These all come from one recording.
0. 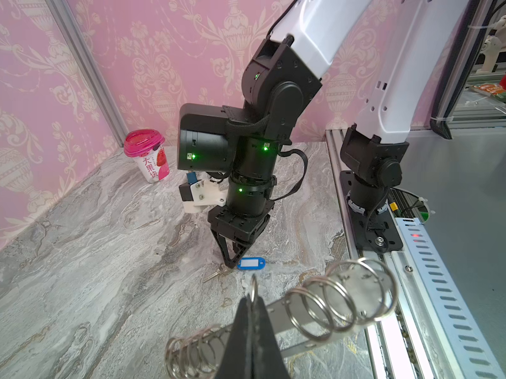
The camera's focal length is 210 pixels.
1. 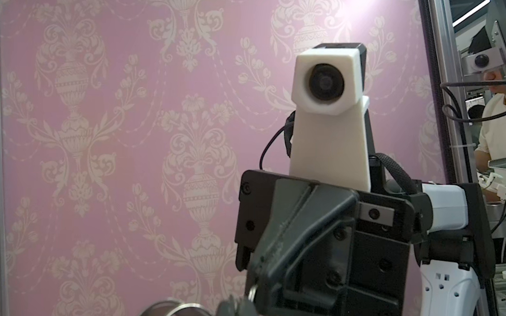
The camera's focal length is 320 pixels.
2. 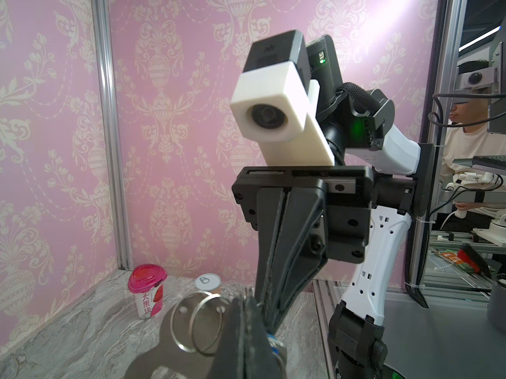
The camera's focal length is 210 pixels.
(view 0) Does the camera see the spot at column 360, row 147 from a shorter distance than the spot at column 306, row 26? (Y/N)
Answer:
N
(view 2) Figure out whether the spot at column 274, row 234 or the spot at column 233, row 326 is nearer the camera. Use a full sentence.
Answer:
Of the spot at column 233, row 326 and the spot at column 274, row 234, the one in front from the camera's view is the spot at column 233, row 326.
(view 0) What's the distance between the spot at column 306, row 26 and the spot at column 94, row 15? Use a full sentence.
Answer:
Taking depth into account, the spot at column 306, row 26 and the spot at column 94, row 15 are 69.6 cm apart.
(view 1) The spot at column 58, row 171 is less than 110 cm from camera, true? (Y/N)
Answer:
Y
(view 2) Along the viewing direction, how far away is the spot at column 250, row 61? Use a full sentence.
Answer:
The distance from the camera to the spot at column 250, row 61 is 11.2 cm.
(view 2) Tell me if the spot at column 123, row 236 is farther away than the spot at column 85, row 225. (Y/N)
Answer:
Y
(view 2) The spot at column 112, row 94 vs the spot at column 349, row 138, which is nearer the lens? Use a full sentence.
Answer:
Comparing the spot at column 112, row 94 and the spot at column 349, row 138, the smaller distance from the camera belongs to the spot at column 349, row 138.
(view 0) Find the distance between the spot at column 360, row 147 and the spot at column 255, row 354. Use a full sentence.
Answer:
Going straight from the spot at column 360, row 147 to the spot at column 255, row 354 covers 33.7 cm.
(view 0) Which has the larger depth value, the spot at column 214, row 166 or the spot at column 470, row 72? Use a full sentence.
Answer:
Checking the spot at column 214, row 166 against the spot at column 470, row 72, the farther from the camera turns out to be the spot at column 470, row 72.
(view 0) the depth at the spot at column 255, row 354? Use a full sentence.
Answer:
The spot at column 255, row 354 appears at a camera distance of 6.5 cm.
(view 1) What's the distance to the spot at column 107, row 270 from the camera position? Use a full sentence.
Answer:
Measured from the camera, the spot at column 107, row 270 is 70.8 cm away.
